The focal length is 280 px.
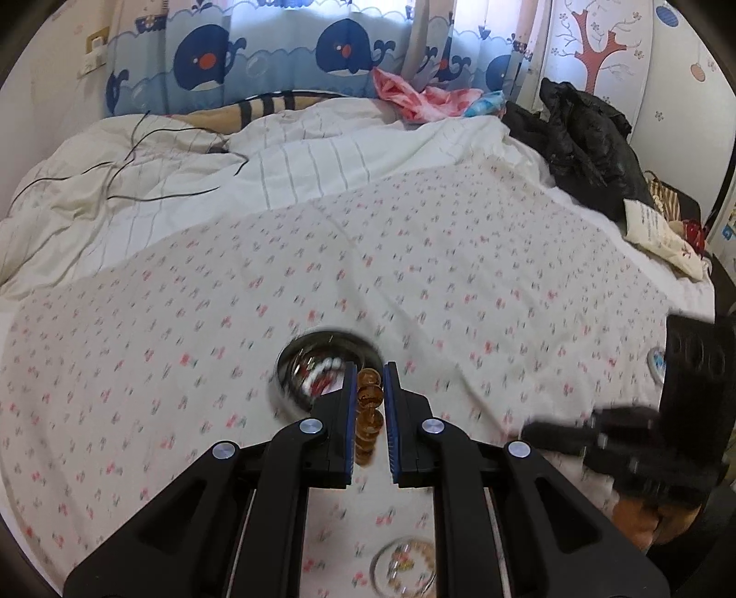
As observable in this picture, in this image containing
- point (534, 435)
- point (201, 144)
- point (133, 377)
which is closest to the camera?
point (534, 435)

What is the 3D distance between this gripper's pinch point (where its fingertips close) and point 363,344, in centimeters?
13.5

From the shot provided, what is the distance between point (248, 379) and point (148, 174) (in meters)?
0.568

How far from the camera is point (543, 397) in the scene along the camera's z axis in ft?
0.875

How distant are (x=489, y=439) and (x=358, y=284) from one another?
233mm

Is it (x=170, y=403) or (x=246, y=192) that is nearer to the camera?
(x=170, y=403)

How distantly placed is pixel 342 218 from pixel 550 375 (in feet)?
1.216

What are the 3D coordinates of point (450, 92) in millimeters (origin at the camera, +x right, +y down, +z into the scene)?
(349, -853, 900)

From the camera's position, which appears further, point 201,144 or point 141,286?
point 201,144

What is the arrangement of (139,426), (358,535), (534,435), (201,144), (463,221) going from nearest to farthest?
(534,435) → (358,535) → (139,426) → (463,221) → (201,144)

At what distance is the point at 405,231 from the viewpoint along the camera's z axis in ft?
1.426

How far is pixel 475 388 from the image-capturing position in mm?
255

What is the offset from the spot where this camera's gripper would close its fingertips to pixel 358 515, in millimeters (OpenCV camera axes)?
(-6, 142, 53)

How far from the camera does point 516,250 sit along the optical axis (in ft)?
1.397

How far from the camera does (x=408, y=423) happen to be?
83 millimetres

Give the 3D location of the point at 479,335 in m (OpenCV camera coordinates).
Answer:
(0.132, 0.041, 0.309)

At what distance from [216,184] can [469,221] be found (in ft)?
1.598

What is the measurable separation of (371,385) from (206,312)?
0.267 metres

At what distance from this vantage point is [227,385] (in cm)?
25.2

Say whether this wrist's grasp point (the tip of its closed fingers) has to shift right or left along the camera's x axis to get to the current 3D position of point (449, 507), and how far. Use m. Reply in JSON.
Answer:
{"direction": "right", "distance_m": 0.019}

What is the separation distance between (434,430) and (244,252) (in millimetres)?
373

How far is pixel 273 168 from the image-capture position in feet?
1.642

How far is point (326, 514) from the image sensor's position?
182 millimetres

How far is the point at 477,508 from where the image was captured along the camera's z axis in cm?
4.7

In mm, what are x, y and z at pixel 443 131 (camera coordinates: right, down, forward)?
(216, -471, 671)

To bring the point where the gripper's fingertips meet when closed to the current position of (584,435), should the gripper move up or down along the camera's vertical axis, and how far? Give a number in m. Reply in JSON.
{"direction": "down", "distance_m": 0.042}

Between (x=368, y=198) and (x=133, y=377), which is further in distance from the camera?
(x=368, y=198)
